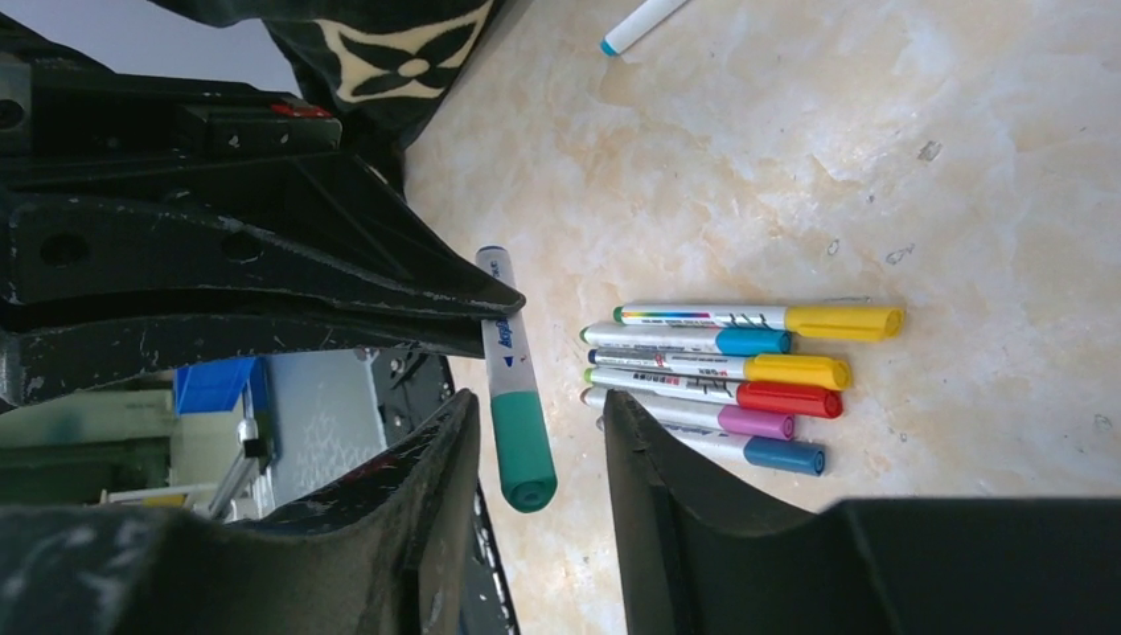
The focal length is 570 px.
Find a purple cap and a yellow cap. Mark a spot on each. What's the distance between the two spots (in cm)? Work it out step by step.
Purple cap: at (744, 422), depth ≈ 24.7 cm
Yellow cap: at (788, 369), depth ≈ 23.2 cm
Offset across the image ≈ 2.7 cm
Depth offset = 24.7 − 23.2 = 1.5 cm
Distance = √(offset across the image² + depth offset²) = √(2.7² + 1.5²) = 3.1 cm
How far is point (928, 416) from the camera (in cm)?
20.3
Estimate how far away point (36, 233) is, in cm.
10.5
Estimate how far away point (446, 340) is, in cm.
17.3
